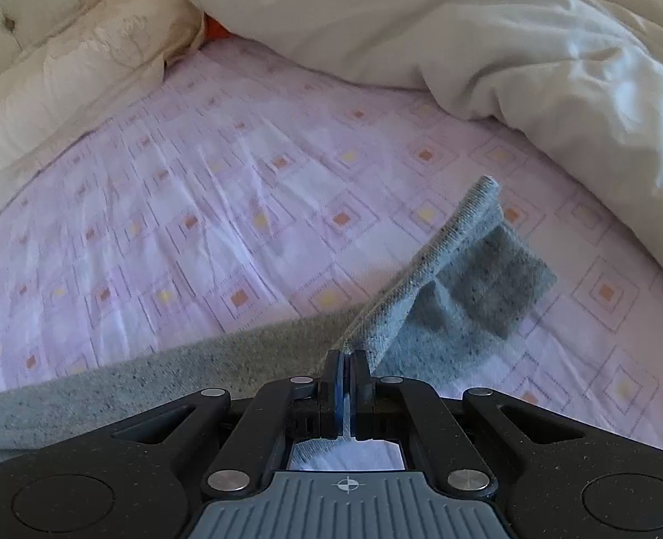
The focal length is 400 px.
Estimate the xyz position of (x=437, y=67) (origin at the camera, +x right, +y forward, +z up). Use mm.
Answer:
(86, 299, 168)

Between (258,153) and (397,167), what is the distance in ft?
0.397

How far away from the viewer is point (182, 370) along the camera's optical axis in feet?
0.649

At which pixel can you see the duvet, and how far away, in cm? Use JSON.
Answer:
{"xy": [542, 46], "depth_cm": 24.2}

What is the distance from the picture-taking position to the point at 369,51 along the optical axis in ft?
1.106

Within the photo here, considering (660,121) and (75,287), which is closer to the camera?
(660,121)

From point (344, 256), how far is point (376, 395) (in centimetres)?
16.0

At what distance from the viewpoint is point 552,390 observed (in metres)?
0.179

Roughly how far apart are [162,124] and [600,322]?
1.461 feet

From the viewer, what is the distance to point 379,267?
9.62 inches

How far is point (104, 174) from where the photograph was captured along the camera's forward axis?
0.369 metres

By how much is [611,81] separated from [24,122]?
0.654m

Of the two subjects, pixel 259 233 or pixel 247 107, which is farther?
pixel 247 107

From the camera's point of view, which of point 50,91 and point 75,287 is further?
point 50,91

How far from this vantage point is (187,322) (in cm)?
24.5

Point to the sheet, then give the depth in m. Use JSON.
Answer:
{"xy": [177, 242], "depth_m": 0.288}

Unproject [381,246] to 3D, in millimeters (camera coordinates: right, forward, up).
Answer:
(31, 253, 14)

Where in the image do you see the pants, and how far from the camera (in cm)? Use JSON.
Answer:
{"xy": [466, 280], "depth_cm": 20.8}

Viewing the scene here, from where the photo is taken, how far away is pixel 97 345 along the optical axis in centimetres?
24.7

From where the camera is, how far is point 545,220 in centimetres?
24.1
